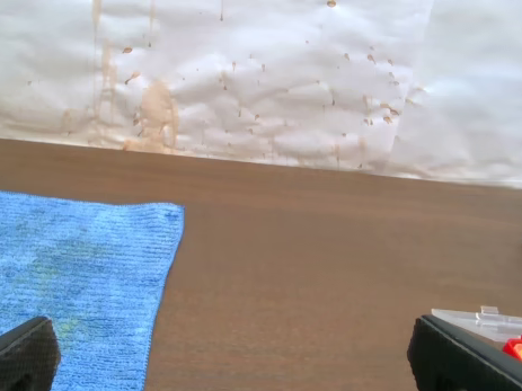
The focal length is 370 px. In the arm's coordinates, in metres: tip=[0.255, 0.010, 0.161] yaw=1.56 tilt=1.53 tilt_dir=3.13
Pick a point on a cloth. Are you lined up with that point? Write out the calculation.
Cloth: pixel (0, 258)
Spot straight below the gripper: below the picture
Gap right in the picture ≈ -0.215 m
Gap up in the picture ≈ 0.201 m
Picture right, in the arm's axes = (cos(yaw), sin(yaw)) = (cos(1.56), sin(1.56)) = (0.011, 1.000)
Picture up, in the arm's axes = (-sin(yaw), cos(yaw)) = (-1.000, 0.011)
Move = gap right × picture right + gap up × picture up = -0.215 × (0.011, 1.000) + 0.201 × (-1.000, 0.011) = (-0.203, -0.213) m
Target = tip + move = (0.255, 0.010) + (-0.203, -0.213) = (0.052, -0.203) m
Length of the move = √((-0.203)² + (-0.213)²) = 0.294 m
Lined up (within 0.02 m)? 0.294 ≥ 0.02, so no
